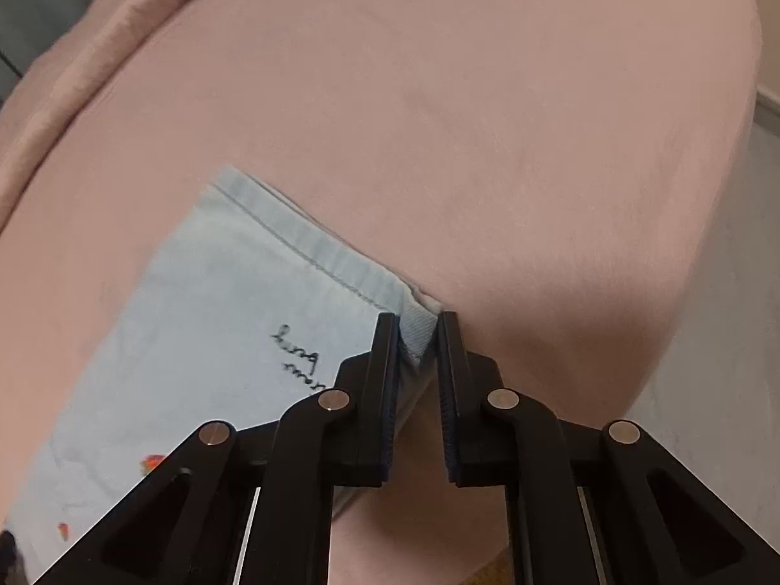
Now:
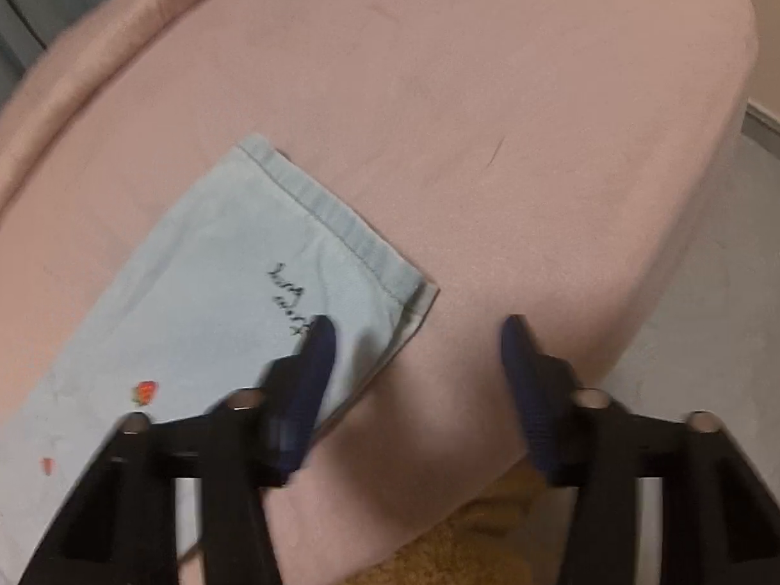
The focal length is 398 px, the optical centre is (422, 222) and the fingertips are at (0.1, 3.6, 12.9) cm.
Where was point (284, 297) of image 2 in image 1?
[297, 364]
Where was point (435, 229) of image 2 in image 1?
[462, 264]
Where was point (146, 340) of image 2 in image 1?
[148, 409]
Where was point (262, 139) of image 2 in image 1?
[243, 177]
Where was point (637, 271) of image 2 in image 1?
[679, 286]
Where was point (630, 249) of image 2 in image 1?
[670, 264]
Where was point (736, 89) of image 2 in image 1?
[750, 80]
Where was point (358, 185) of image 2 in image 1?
[366, 222]
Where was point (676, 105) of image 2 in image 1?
[699, 102]
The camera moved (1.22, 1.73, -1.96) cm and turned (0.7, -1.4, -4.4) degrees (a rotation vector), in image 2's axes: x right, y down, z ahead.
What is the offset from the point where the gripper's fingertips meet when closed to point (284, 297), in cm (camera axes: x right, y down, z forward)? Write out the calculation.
Same point in image 1: (297, 364)
Lens distortion: too large to triangulate
Depth by eye: about 16.3 cm
Right of the camera: about -6.0 cm
Down from the camera: about 3.2 cm
From the fingertips = (right, down, depth) - fingertips = (-6.0, 3.2, 16.3) - (0.1, 3.6, 12.9) = (-6.1, -0.4, 3.4) cm
Between the fingers? no
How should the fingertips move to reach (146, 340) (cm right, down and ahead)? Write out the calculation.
Same point in image 1: (148, 409)
Lens distortion: too large to triangulate
Depth by eye: about 17.3 cm
Right of the camera: about -15.1 cm
Down from the camera: about 6.5 cm
From the fingertips = (right, down, depth) - fingertips = (-15.1, 6.5, 17.3) - (0.1, 3.6, 12.9) = (-15.2, 2.9, 4.4) cm
Between the fingers? no
